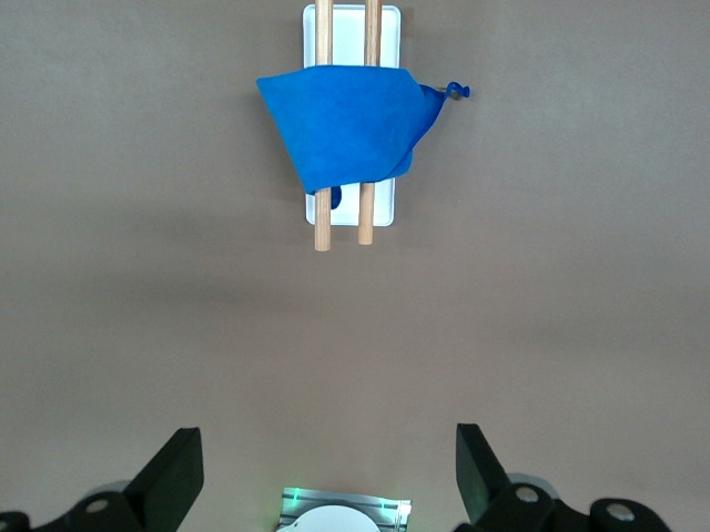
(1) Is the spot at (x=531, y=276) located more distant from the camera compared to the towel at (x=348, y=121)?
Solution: yes
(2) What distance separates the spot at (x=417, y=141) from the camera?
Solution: 456 mm
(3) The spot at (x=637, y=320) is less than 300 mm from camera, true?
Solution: no
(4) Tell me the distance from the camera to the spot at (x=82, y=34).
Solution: 476 mm
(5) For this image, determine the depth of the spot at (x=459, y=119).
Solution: 493 mm
